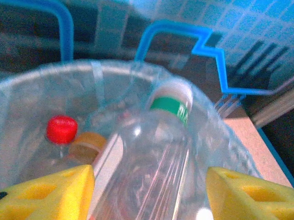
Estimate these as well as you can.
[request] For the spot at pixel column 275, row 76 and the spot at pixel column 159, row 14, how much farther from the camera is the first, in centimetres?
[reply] About 22.0 cm
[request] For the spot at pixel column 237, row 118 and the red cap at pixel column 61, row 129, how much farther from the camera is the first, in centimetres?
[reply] About 47.5 cm
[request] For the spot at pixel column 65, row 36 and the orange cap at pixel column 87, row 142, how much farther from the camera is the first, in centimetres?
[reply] About 6.4 cm
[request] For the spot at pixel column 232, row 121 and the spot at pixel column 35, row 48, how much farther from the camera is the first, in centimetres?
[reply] About 39.4 cm
